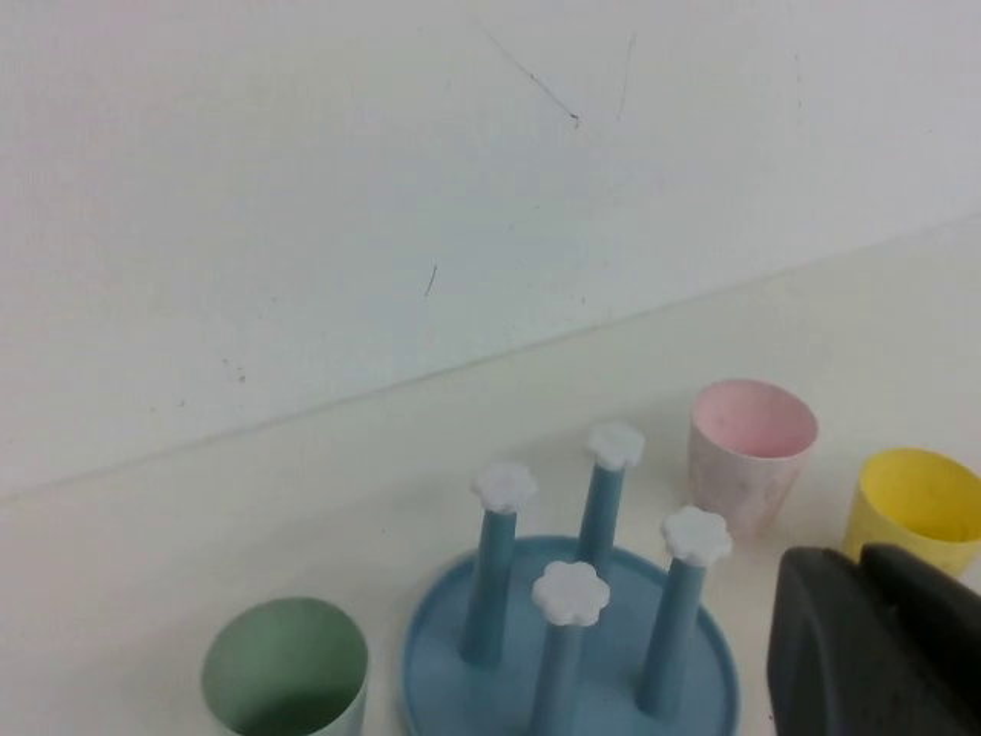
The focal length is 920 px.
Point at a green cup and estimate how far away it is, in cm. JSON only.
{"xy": [284, 673], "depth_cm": 48.6}
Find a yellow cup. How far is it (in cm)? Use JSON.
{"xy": [917, 499], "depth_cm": 56.8}
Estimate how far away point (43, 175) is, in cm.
53.1
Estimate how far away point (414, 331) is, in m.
0.731
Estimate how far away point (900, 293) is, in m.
0.871
